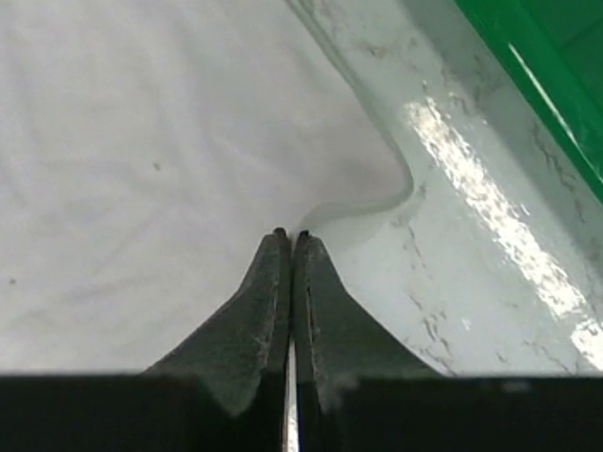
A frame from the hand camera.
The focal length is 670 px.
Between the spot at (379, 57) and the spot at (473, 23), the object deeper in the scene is the spot at (379, 57).
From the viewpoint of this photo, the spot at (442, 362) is 0.226 m away.
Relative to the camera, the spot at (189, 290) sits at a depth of 0.225 m.
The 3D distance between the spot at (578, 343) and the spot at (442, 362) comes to 0.044 m.
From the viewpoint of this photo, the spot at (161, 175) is 0.217 m away.
